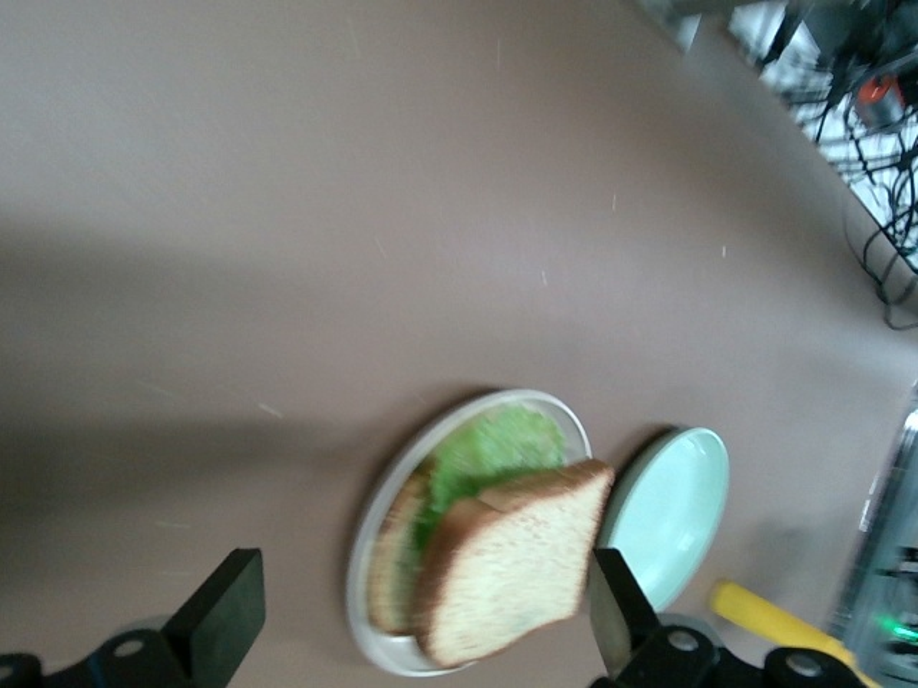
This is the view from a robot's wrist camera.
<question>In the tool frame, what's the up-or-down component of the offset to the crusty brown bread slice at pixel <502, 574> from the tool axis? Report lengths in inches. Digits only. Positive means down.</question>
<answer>2.7</answer>
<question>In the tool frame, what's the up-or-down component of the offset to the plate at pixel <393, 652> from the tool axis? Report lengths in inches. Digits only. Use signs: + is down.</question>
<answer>5.8</answer>
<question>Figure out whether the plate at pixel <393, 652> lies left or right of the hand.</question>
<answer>left</answer>
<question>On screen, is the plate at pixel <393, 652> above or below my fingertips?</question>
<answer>below</answer>
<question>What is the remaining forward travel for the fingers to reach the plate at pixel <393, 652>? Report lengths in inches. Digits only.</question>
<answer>6.9</answer>
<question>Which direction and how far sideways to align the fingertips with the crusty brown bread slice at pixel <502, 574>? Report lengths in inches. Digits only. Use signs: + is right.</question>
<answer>1.2</answer>
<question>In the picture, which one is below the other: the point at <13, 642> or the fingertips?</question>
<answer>the point at <13, 642></answer>
